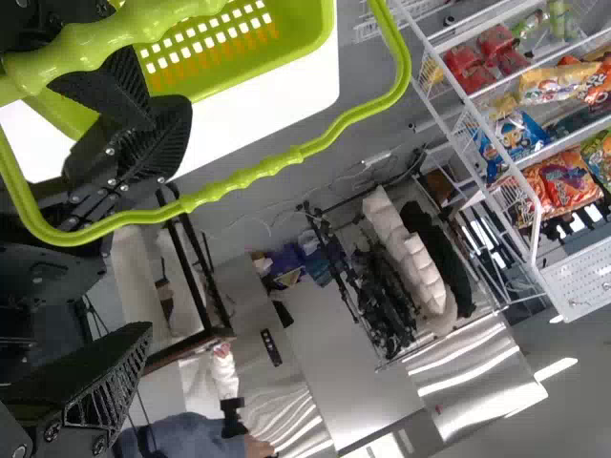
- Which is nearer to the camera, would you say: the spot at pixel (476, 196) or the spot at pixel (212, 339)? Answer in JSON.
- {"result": "spot at pixel (212, 339)"}
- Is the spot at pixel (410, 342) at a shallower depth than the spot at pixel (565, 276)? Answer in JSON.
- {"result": false}
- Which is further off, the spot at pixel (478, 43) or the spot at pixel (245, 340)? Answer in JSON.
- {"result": "spot at pixel (245, 340)"}
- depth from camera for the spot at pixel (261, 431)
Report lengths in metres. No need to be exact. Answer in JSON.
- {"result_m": 3.5}
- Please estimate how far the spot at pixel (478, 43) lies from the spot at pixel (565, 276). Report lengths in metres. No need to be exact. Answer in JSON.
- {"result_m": 0.9}
